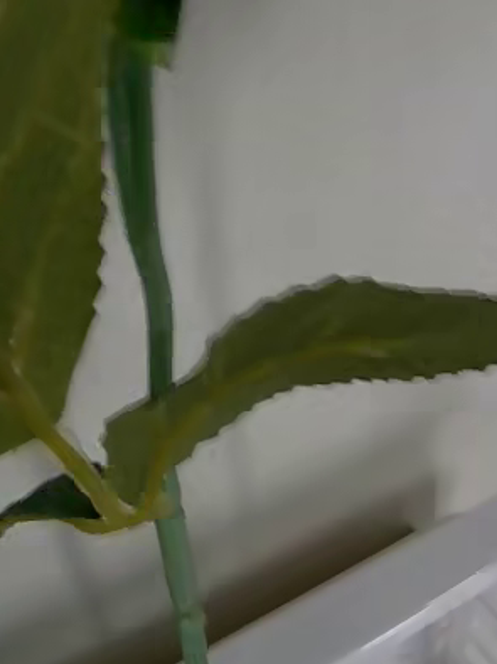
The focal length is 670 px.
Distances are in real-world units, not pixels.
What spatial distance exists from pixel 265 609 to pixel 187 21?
196 millimetres

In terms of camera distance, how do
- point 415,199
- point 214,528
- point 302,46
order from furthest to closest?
point 214,528 → point 415,199 → point 302,46

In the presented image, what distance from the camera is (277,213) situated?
138 millimetres

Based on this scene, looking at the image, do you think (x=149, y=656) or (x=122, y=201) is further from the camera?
(x=149, y=656)

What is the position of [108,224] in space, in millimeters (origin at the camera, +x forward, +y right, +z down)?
(122, -26, -20)

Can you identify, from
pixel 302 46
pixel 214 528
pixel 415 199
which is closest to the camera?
pixel 302 46

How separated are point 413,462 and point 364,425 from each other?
36 mm

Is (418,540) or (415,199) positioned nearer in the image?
(415,199)

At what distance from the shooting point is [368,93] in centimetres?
13.1

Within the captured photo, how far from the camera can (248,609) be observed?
229mm

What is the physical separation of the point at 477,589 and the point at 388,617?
0.031m

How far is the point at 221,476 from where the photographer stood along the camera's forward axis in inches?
7.13

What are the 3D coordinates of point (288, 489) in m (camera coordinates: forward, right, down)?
(0.200, 0.012, 0.047)

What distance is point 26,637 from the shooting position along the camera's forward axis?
0.183 meters

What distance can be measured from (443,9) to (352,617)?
15.6 centimetres

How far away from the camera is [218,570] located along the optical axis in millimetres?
207

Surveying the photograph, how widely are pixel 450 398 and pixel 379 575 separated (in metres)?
0.058

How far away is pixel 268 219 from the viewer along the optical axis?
0.138 metres

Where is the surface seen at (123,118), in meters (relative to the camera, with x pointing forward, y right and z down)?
(0.111, -0.021, -0.036)

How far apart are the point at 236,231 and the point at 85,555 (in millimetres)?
97

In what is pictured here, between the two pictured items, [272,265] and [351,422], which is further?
[351,422]

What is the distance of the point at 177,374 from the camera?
15.2cm

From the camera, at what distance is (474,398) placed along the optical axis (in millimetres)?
218
